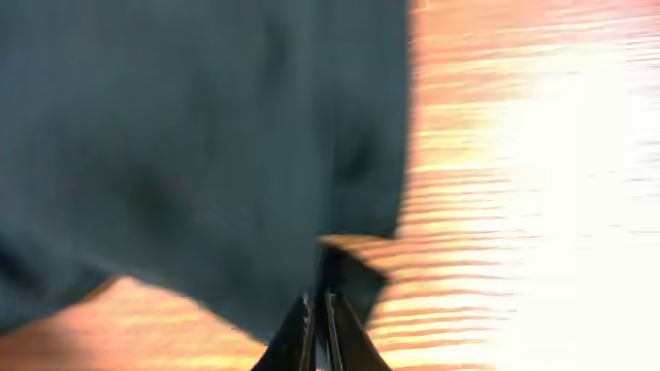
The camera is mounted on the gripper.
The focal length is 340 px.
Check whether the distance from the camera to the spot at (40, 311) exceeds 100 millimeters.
Yes.

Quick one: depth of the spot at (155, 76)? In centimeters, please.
Roughly 18.5 centimeters.

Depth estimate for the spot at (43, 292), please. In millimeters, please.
Roughly 209 millimeters.

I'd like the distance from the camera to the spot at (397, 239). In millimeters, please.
Roughly 182 millimeters.

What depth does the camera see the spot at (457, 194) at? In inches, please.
Roughly 6.9 inches.

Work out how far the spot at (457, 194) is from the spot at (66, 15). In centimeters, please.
Roughly 23.7 centimeters.

